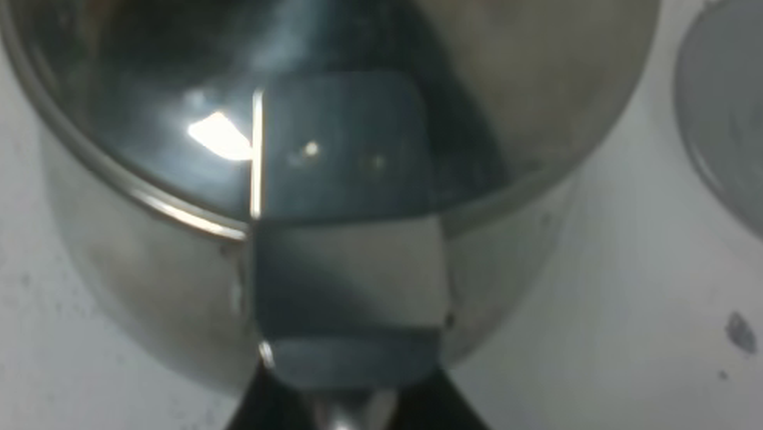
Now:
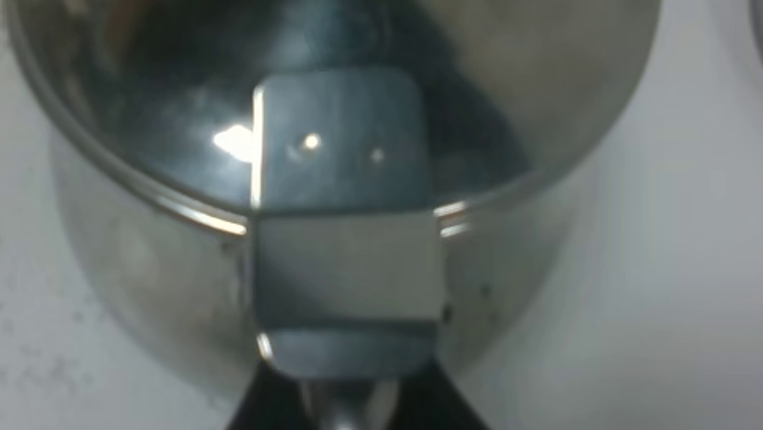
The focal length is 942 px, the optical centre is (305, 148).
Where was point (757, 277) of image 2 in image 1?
[639, 293]
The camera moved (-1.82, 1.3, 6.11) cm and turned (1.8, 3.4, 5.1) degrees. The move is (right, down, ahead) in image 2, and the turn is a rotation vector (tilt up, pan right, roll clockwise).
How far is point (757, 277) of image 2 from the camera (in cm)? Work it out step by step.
In image 1: (639, 293)
Lens distortion: small
Corrected for the turn = (639, 293) rotated by (-1.8, -3.4, -5.1) degrees = (591, 293)
Parallax in x = 591 − 757 = -166 px
Pixels from centre = 591 − 305 = 286 px
Depth = (focal length × move right − pixels from centre × move ahead) / parallax = (942 × (-1.82) − 286 × 6.11) / (-166) = (-1714.44 − 1747.46) / (-166) = -3461.9 / (-166) = 20.9 cm
